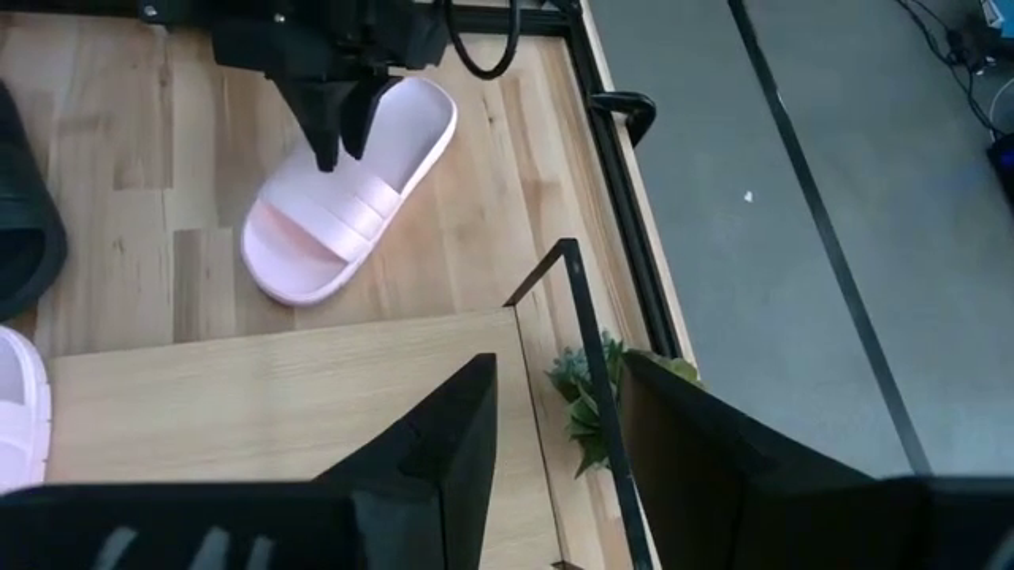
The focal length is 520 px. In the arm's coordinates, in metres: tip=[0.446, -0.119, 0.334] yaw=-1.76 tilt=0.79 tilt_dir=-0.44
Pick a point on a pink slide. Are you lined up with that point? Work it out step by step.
Pink slide: pixel (322, 212)
Spot straight below the gripper: (426, 465)
Gap right in the picture ≈ -0.101 m
Gap up in the picture ≈ 0.186 m
Picture right, in the arm's axes = (cos(yaw), sin(yaw)) = (cos(-1.76), sin(-1.76)) = (-0.188, -0.982)
Picture up, in the arm's axes = (-sin(yaw), cos(yaw)) = (0.982, -0.188)
Move = gap right × picture right + gap up × picture up = -0.101 × (-0.188, -0.982) + 0.186 × (0.982, -0.188) = (0.202, 0.064) m
Goal = tip + move = (0.446, -0.119) + (0.202, 0.064) = (0.648, -0.055) m
Length of the move = √(0.202² + 0.064²) = 0.212 m
Lined up (within 0.02 m)? 0.212 ≥ 0.02, so no
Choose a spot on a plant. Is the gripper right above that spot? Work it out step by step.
Plant: pixel (564, 369)
Spot straight below the gripper: (426, 465)
Gap right in the picture ≈ 0.104 m
Gap up in the picture ≈ 0.076 m
Picture right, in the arm's axes = (cos(yaw), sin(yaw)) = (cos(-1.76), sin(-1.76)) = (-0.188, -0.982)
Picture up, in the arm's axes = (-sin(yaw), cos(yaw)) = (0.982, -0.188)
Move = gap right × picture right + gap up × picture up = 0.104 × (-0.188, -0.982) + 0.076 × (0.982, -0.188) = (0.055, -0.116) m
Goal = tip + move = (0.446, -0.119) + (0.055, -0.116) = (0.501, -0.235) m
Length of the move = √(0.055² + (-0.116)²) = 0.128 m
Lined up (within 0.02 m)? 0.128 ≥ 0.02, so no
